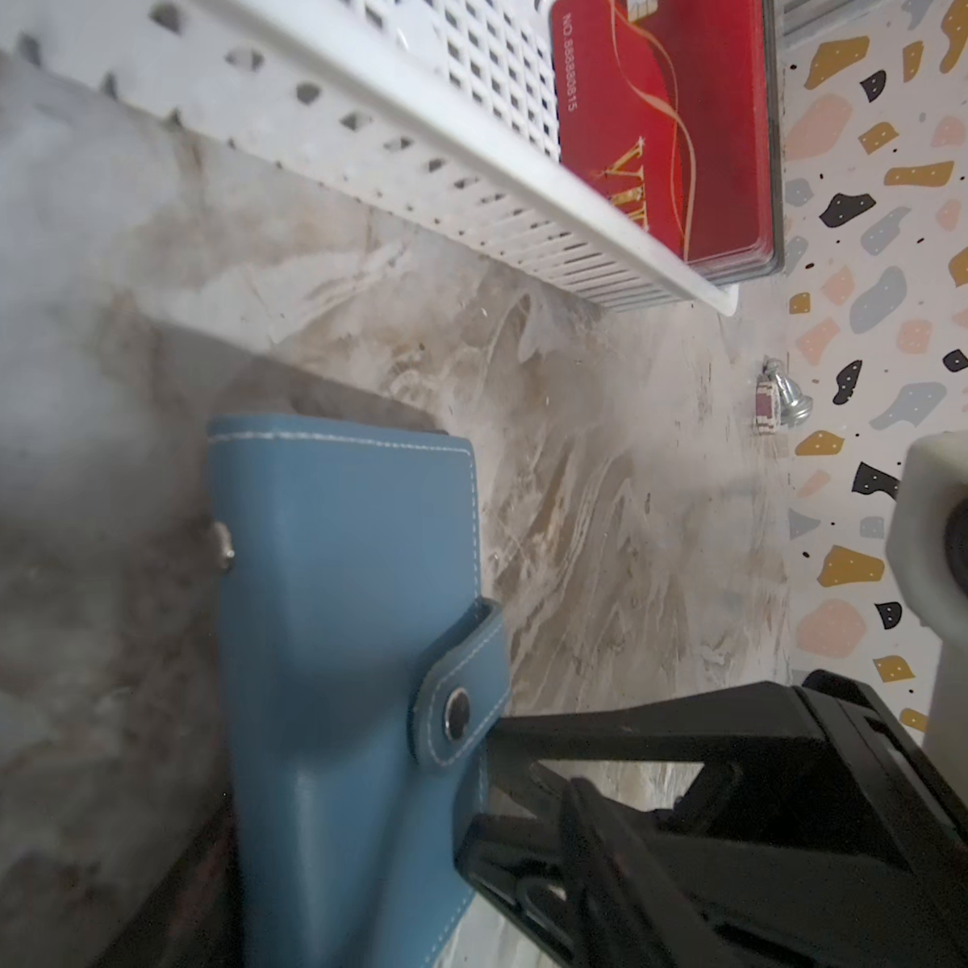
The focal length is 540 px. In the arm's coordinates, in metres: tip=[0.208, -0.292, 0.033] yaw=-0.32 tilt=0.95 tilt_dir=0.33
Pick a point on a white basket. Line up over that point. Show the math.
White basket: pixel (396, 98)
Going straight down, the gripper lands at: (398, 820)
Gap right in the picture ~ -0.022 m
Gap up in the picture ~ 0.099 m
Picture right, in the arm's axes = (cos(yaw), sin(yaw)) = (cos(-0.32), sin(-0.32)) = (0.949, -0.315)
Picture up, in the arm's axes = (-sin(yaw), cos(yaw)) = (0.315, 0.949)
Move = gap right * picture right + gap up * picture up = -0.022 * (0.949, -0.315) + 0.099 * (0.315, 0.949) = (0.010, 0.101) m
New position = tip + move = (0.208, -0.292) + (0.010, 0.101) = (0.218, -0.191) m
Distance to move = sqrt(0.010**2 + 0.101**2) = 0.101 m
Lined up already (within 0.02 m)? 0.101 >= 0.02, so no
